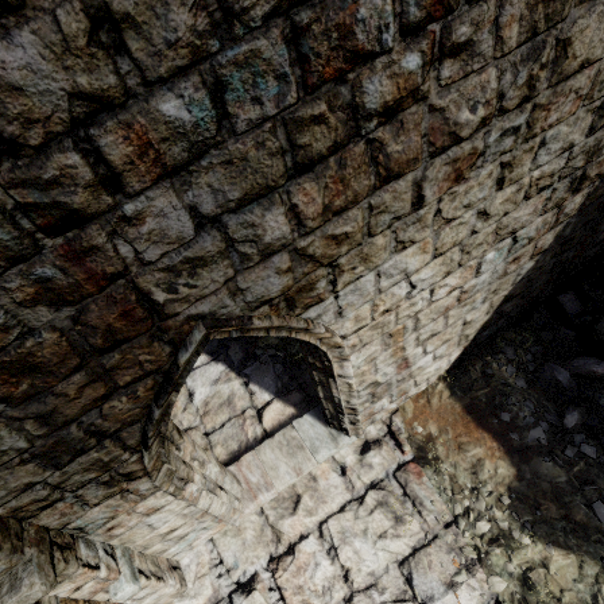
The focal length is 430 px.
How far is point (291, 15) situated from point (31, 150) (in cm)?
121

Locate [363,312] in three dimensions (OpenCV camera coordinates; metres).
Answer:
(0.53, 0.07, 3.97)

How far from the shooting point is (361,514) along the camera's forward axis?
19.6 ft

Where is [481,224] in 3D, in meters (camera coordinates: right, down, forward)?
(1.58, -0.71, 3.97)

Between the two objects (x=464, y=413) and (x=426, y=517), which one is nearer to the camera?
(x=426, y=517)

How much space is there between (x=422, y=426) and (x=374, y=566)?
1.86 meters

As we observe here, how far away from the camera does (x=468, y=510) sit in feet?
19.1

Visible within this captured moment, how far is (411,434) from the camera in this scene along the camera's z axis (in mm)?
6388

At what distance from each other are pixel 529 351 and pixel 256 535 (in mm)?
4576

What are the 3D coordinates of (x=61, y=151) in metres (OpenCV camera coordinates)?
(-0.97, -0.61, 1.61)

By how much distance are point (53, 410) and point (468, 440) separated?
17.5 ft

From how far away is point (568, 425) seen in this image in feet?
19.2

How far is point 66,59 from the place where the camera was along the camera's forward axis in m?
1.42

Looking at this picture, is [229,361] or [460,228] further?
[229,361]

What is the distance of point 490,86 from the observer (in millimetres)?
2701

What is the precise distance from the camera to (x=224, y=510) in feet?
17.8

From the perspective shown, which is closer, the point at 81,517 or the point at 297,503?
the point at 81,517

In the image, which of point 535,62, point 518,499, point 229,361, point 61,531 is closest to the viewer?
point 535,62

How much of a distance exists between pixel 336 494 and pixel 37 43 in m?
6.06

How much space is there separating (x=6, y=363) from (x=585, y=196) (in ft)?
17.7

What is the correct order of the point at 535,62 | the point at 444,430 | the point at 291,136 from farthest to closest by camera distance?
the point at 444,430 > the point at 535,62 > the point at 291,136

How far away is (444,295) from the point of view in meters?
4.68

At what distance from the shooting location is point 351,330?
4.14 m
